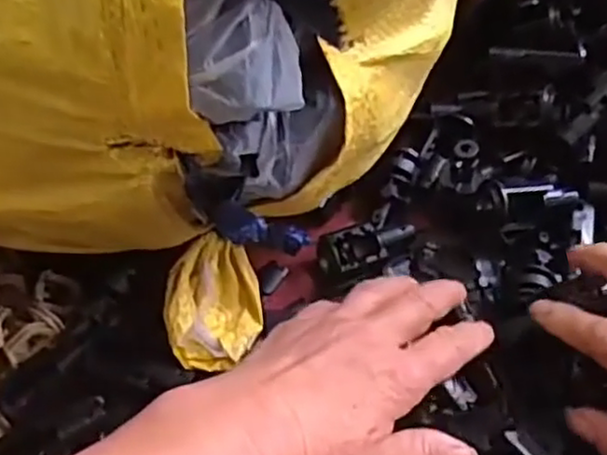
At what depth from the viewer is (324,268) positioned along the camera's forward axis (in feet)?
1.236

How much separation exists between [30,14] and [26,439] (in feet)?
0.665

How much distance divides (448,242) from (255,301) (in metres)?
0.114

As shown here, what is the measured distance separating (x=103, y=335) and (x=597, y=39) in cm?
31.8

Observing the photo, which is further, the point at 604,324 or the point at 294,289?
the point at 294,289

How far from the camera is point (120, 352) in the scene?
34.3 centimetres

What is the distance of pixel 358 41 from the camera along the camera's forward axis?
0.866 ft

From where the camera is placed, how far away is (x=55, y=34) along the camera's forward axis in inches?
7.80

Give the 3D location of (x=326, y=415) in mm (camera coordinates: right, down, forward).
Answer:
(9, 69, 251)

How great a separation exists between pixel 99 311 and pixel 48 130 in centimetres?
14.6

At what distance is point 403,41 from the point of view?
28.5 centimetres

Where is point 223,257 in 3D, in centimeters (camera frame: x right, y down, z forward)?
(-4.1, 1.6, 35.2)

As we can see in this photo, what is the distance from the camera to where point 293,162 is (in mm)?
262

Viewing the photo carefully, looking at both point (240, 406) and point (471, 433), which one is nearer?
point (240, 406)

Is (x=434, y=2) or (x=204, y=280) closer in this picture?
(x=434, y=2)

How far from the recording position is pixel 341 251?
0.382 meters

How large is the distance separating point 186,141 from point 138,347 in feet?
0.460

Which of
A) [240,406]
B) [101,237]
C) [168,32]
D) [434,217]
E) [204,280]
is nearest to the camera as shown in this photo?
[168,32]

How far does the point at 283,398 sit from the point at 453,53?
269mm

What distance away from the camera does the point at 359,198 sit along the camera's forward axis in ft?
1.295

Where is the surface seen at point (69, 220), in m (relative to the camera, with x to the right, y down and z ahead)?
(-0.094, -0.003, 0.275)

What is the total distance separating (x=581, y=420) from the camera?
0.301 metres

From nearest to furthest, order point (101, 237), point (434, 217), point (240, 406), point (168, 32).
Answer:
1. point (168, 32)
2. point (240, 406)
3. point (101, 237)
4. point (434, 217)
